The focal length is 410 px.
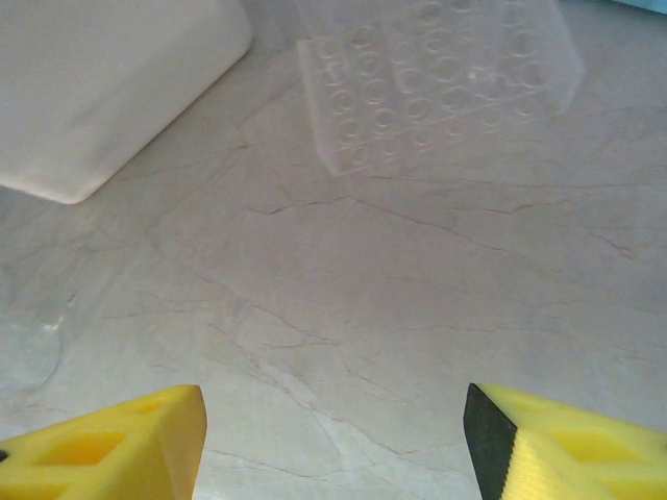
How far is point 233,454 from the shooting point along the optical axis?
0.224 metres

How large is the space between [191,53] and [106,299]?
17.0 centimetres

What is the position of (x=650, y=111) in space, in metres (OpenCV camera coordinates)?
(0.166, -0.072, 0.209)

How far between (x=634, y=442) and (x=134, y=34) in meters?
0.269

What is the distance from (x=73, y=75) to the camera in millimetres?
220

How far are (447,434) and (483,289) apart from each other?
74 mm

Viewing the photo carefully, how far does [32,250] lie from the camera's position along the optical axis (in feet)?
0.988

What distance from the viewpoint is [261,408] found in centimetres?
22.6

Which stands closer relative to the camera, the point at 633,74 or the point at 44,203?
the point at 633,74

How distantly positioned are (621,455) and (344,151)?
211 millimetres

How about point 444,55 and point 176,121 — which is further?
point 176,121

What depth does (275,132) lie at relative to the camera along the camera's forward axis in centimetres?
26.8

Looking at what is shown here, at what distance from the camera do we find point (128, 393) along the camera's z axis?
0.251 m

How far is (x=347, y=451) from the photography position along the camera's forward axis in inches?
8.22

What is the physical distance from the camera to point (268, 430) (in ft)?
0.729

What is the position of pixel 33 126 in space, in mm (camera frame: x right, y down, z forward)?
(-166, -70, 228)

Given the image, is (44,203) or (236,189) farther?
(44,203)
